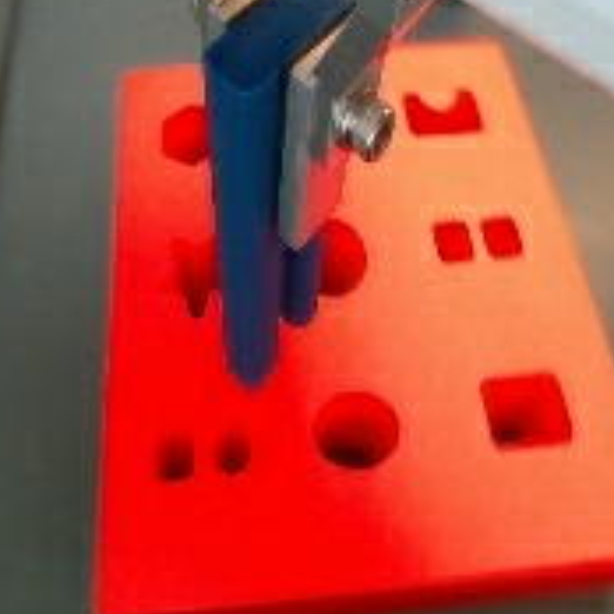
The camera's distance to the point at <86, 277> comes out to 12.5 in.
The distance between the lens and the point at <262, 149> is 4.7 in.
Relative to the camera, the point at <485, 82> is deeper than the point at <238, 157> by 8.4 in.
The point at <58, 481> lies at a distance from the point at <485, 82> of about 11.4 in.
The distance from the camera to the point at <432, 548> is 8.9 in.
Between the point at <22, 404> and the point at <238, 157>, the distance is 8.8 in.
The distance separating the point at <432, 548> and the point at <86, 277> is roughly 8.6 in.
